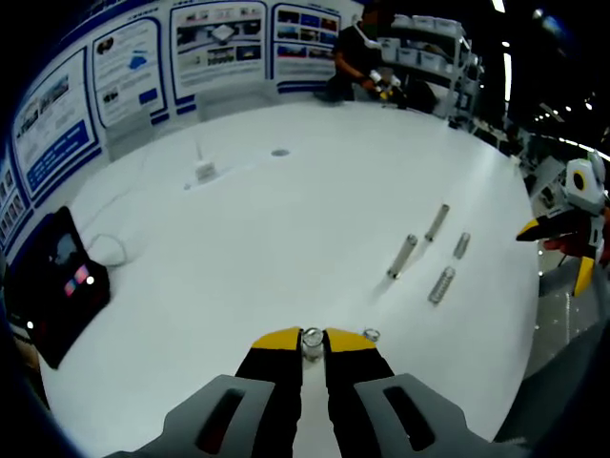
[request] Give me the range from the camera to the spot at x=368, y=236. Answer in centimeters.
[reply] approximately 25.0 centimeters
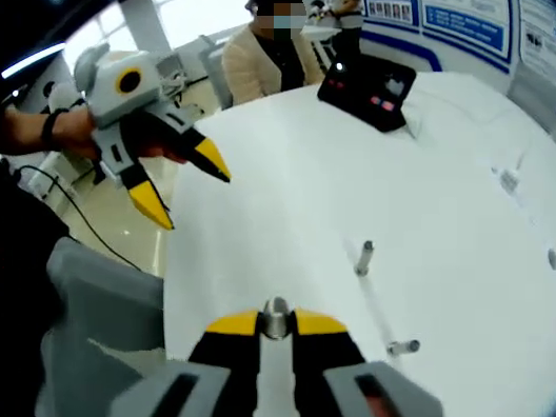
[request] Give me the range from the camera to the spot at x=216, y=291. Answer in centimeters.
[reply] approximately 24.7 centimeters
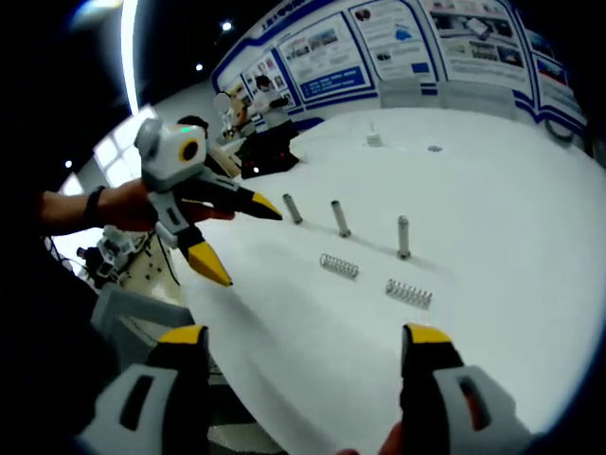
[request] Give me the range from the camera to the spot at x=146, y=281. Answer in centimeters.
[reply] approximately 204.9 centimeters
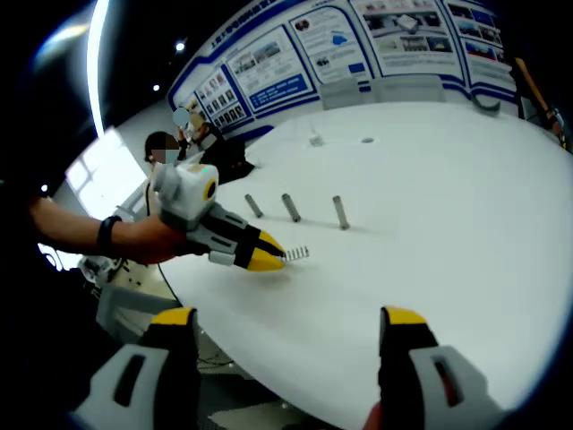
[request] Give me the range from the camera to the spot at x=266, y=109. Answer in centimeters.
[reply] approximately 244.8 centimeters
